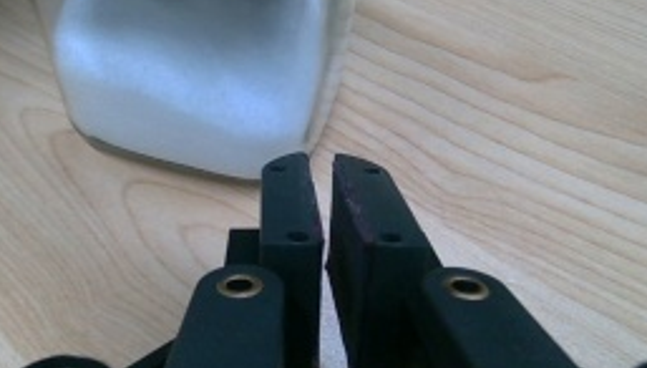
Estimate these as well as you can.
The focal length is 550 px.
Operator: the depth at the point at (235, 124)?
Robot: 5.0 inches.
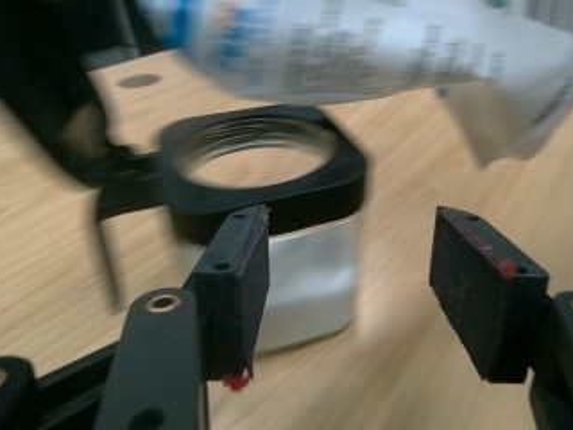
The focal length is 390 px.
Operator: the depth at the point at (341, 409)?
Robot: 5.8 inches.
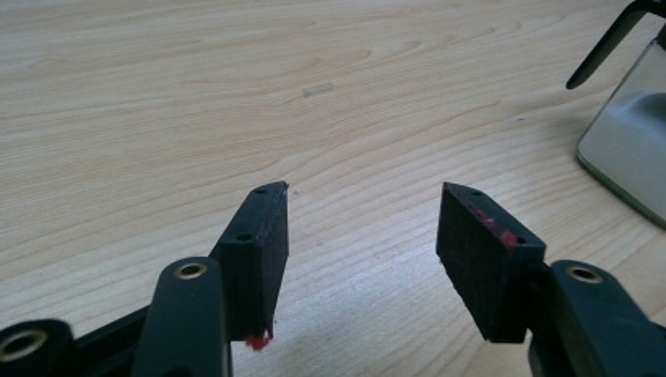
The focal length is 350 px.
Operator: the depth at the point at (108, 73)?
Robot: 9.2 inches.
